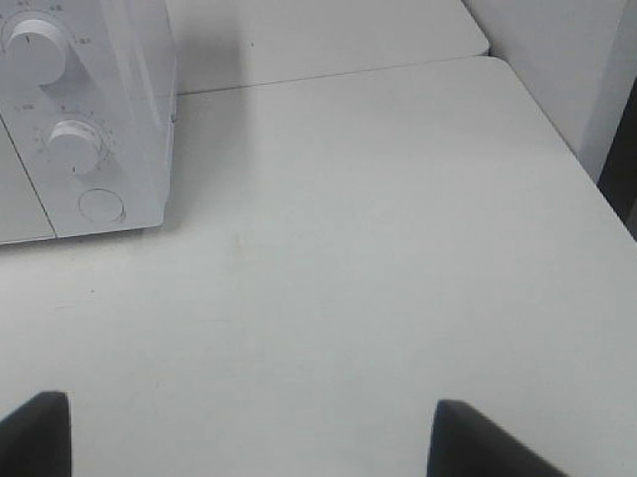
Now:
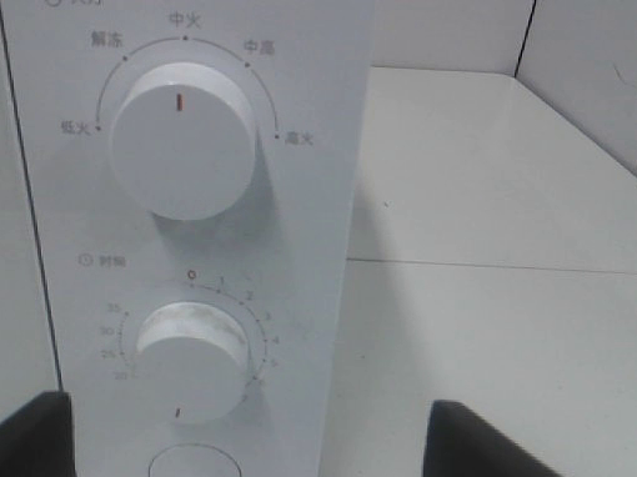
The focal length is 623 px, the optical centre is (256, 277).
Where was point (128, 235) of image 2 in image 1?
[31, 94]
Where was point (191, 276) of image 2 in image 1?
[63, 108]
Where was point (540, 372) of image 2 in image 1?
[318, 138]
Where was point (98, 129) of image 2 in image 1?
[4, 52]
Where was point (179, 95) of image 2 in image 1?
[27, 36]
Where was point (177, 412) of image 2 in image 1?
[74, 169]
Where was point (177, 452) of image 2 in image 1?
[88, 194]
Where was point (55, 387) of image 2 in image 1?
[23, 170]
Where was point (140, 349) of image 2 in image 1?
[49, 143]
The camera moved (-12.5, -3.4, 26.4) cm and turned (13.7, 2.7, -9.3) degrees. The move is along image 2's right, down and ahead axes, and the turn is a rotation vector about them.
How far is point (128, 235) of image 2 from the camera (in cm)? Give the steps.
In image 1: (31, 94)
Lens distortion: small
Without the rotation = (31, 94) rotated by (-13.7, -2.7, 9.3) degrees = (29, 211)
Parallax in x = 29 - 128 = -99 px
Pixels from centre = 29 - 256 = -227 px
Depth = (focal length * move right - pixels from centre * move ahead) / parallax = (623 * (-12.5) - (-227) * 26.4) / (-99) = (-7787.5 - (-5992.8)) / (-99) = -1794.7 / (-99) = 18.1 cm
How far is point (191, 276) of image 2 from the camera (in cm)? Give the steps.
In image 1: (63, 108)
Lens distortion: small
Without the rotation = (63, 108) rotated by (-13.7, -2.7, 9.3) degrees = (56, 229)
Parallax in x = 56 - 191 = -135 px
Pixels from centre = 56 - 256 = -200 px
Depth = (focal length * move right - pixels from centre * move ahead) / parallax = (623 * (-12.5) - (-200) * 26.4) / (-135) = (-7787.5 - (-5280)) / (-135) = -2507.5 / (-135) = 18.6 cm
